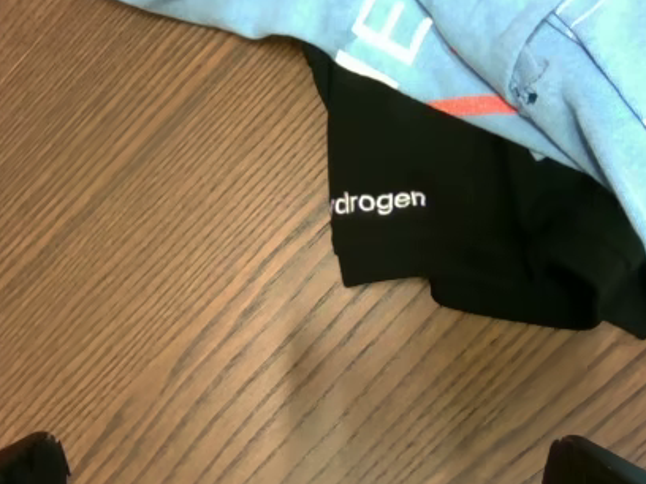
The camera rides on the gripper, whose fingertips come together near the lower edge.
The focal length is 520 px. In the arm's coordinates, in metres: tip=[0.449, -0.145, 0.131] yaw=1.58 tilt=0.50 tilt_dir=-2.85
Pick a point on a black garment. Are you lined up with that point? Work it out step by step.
Black garment: at (464, 214)
Where the gripper would land: (352, 366)
Offset right in the picture ≈ 0.048 m
Offset up in the picture ≈ 0.067 m
Picture right, in the arm's axes = (cos(yaw), sin(yaw)) = (cos(1.58), sin(1.58)) = (-0.009, 1.000)
Picture up, in the arm's axes = (-sin(yaw), cos(yaw)) = (-1.000, -0.009)
Move = offset right × picture right + offset up × picture up = 0.048 × (-0.009, 1.000) + 0.067 × (-1.000, -0.009) = (-0.067, 0.047) m
Target = tip + move = (0.449, -0.145) + (-0.067, 0.047) = (0.382, -0.098) m
Length of the move = √((-0.067)² + 0.047²) = 0.082 m
Lined up (within 0.02 m)? 0.082 ≥ 0.02, so no
